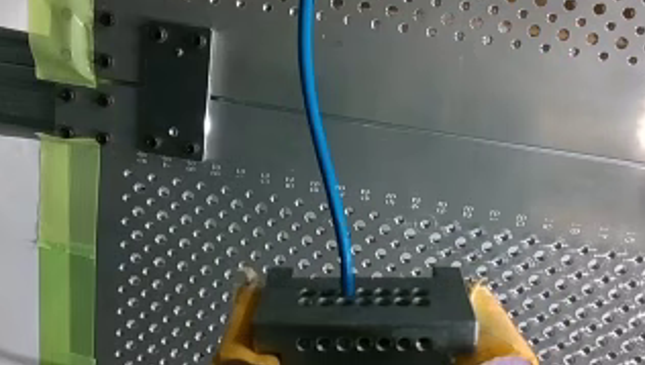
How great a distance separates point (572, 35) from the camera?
16.80 inches

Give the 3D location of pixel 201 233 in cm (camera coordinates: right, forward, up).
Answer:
(-9.8, 50.2, -4.2)

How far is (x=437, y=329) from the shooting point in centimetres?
10.8

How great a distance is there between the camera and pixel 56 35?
48.5cm

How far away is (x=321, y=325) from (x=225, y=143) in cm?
38.7

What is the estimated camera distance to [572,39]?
42.7 centimetres

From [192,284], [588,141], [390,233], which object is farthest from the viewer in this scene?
[192,284]

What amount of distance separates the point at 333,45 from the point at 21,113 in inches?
10.13

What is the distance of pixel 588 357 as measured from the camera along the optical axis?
0.468m

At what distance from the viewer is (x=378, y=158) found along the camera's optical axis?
466mm

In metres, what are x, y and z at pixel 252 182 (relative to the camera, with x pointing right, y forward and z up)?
(-0.055, 0.486, 0.000)

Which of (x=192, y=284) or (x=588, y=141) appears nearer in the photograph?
(x=588, y=141)

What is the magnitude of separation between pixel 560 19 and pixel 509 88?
56mm

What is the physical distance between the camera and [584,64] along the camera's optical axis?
0.429 meters

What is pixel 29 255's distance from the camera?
0.532 meters

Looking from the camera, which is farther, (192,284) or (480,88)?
(192,284)

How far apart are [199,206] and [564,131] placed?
0.286m
